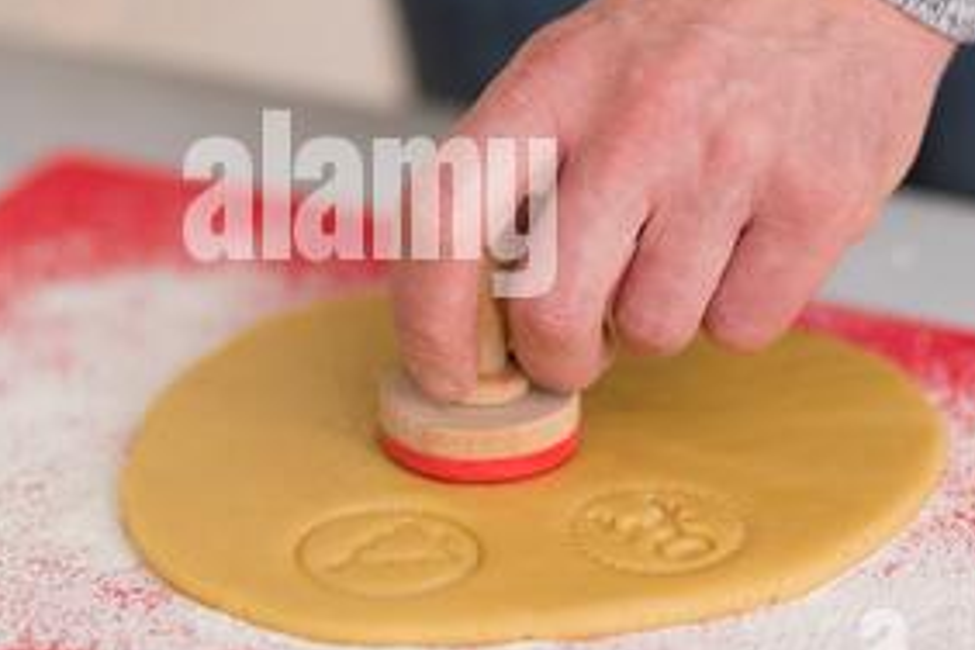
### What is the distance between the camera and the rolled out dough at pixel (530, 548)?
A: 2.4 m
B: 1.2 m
B: 1.2 m

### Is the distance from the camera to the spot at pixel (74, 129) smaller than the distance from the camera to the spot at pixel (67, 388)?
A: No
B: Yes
A: No

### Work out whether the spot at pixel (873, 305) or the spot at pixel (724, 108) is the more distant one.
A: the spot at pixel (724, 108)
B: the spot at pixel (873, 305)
B: the spot at pixel (873, 305)

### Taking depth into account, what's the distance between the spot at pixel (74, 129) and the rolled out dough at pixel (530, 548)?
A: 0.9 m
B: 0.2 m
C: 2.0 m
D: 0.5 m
D: 0.5 m

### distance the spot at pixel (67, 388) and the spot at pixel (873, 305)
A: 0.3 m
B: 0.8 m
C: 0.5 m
A: 0.3 m

